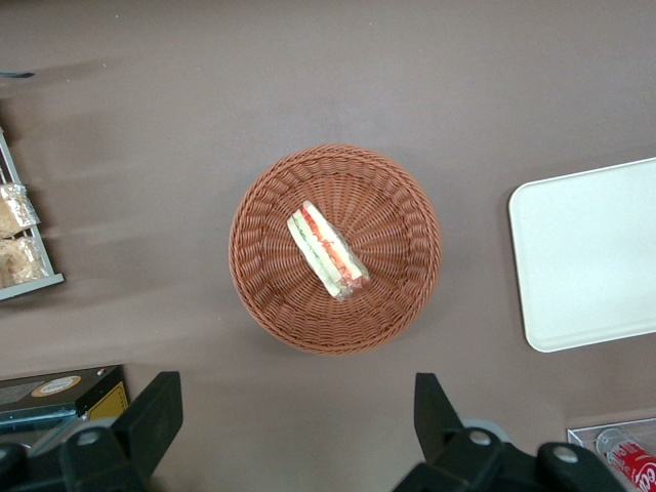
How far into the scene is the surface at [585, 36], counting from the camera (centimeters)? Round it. Approximately 56 centimeters.
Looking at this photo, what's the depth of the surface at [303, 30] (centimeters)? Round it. Roughly 56 centimeters from the viewpoint.
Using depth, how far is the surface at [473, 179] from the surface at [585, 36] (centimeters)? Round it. roughly 25 centimeters
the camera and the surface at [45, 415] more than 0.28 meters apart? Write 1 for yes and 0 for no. 1
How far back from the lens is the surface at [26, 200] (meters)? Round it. I'd estimate 0.56 meters.
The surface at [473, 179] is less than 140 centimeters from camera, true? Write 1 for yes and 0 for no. 1
